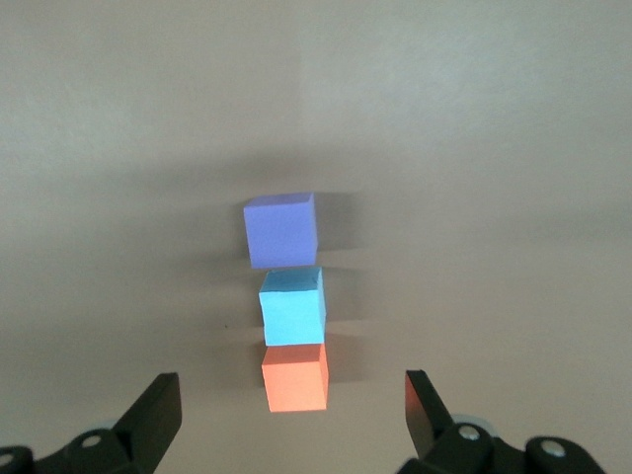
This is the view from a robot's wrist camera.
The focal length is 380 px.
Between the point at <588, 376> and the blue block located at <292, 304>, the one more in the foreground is the blue block located at <292, 304>.
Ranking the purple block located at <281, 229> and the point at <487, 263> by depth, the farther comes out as the point at <487, 263>.
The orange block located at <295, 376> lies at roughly 39.9 cm from the camera.
